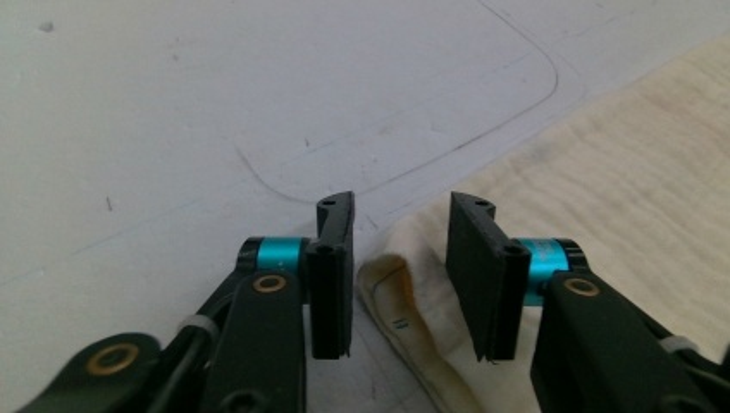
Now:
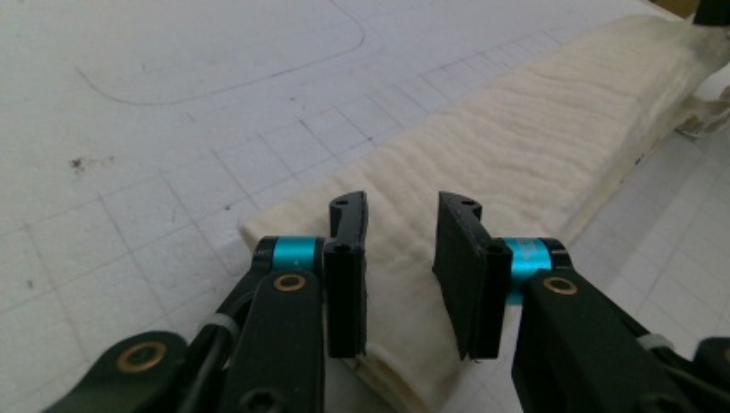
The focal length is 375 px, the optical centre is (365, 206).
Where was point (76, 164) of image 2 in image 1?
hidden
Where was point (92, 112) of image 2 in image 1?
[260, 218]
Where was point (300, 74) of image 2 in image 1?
[490, 144]
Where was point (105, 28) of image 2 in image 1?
[261, 87]
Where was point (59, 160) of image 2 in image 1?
hidden
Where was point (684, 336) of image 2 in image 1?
out of view
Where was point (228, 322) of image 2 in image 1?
on the gripper
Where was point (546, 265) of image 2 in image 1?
on the gripper
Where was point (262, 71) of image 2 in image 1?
[444, 141]
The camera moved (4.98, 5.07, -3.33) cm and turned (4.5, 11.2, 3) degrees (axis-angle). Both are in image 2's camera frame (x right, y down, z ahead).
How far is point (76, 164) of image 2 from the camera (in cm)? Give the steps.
Same point in image 1: hidden, so can't triangulate
Depth by eye: about 12.7 cm
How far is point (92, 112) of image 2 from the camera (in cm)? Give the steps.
Same point in image 1: (260, 218)
Lens distortion: small
Without the rotation = (260, 218) rotated by (-4.5, -11.2, -3) degrees = (176, 258)
Disparity in y = 258 - 112 = 146 px
Pixels from centre = 258 - 206 = 52 px
Depth = (focal length * move down - pixels from centre * move ahead) / disparity = (375 * 5.07 - 52 * (-3.33)) / 146 = (1901.25 - (-173.16)) / 146 = 2074.41 / 146 = 14.2 cm
